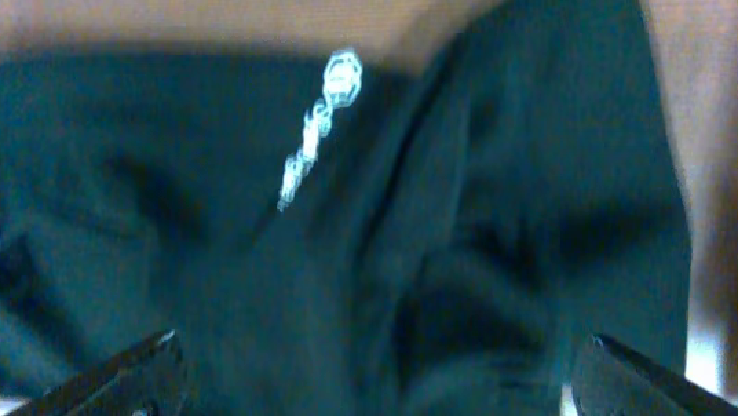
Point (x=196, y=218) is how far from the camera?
30.9 cm.
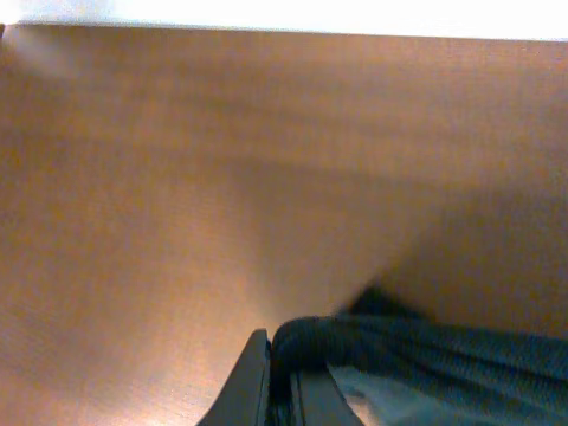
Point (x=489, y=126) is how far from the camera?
35.1 cm.
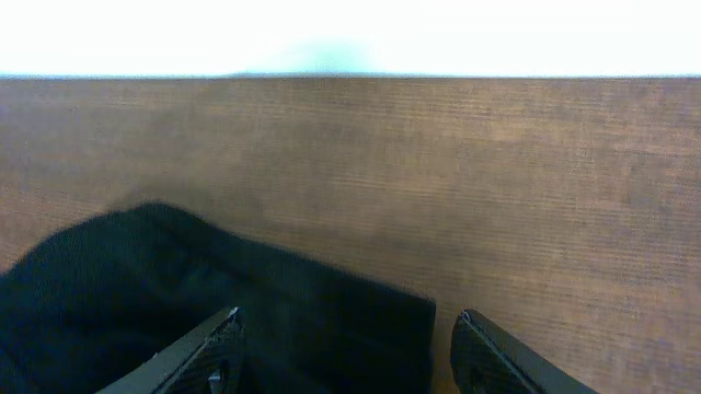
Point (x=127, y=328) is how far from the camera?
13.0 cm.
